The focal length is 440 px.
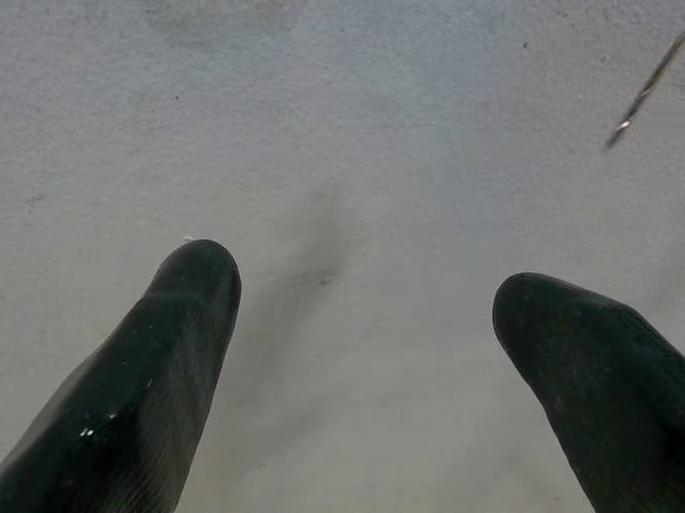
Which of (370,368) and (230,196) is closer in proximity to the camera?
(230,196)

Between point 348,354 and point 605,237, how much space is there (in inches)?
7.40

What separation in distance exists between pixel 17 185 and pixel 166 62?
3.80 inches

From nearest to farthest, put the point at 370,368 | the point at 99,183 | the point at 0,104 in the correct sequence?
the point at 0,104
the point at 99,183
the point at 370,368

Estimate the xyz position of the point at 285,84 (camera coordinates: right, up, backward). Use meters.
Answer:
(-0.027, 0.074, -0.194)

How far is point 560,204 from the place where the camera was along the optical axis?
0.25 m

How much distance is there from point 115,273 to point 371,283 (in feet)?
0.49

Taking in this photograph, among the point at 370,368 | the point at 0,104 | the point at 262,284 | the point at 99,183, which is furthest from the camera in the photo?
the point at 370,368

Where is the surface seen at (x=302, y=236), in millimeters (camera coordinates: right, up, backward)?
(-25, 8, -248)

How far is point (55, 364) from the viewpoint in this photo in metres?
0.28

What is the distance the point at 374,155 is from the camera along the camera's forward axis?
222 mm

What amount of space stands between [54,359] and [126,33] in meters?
0.21

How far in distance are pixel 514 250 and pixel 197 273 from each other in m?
0.23

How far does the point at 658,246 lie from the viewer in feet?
0.94

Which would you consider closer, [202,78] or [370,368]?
[202,78]

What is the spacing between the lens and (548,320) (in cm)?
8.4

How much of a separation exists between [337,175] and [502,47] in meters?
0.10

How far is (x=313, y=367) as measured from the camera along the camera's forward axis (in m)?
0.32

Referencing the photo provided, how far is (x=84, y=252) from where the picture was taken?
231mm

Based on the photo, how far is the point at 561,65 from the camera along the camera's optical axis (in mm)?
203

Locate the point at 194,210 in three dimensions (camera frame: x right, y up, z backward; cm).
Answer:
(-7.9, 2.1, -22.6)

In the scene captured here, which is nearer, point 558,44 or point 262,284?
point 558,44

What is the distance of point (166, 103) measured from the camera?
192 mm
